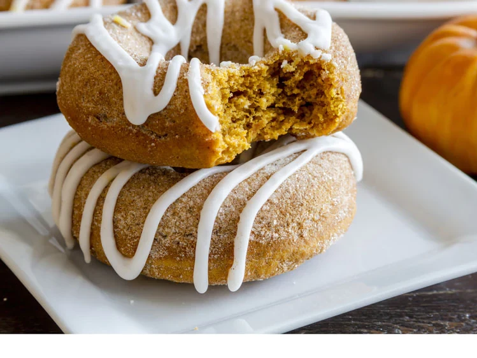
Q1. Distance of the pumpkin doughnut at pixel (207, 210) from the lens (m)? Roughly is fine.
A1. That's 0.28 meters.

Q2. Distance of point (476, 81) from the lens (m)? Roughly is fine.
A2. That's 0.35 meters.

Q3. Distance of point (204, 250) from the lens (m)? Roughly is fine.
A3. That's 0.28 meters.

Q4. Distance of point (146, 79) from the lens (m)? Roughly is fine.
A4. That's 0.27 meters.

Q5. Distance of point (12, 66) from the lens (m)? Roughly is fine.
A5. That's 0.39 meters.

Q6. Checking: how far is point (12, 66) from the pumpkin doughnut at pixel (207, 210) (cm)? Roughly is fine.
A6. Straight line: 15 centimeters.

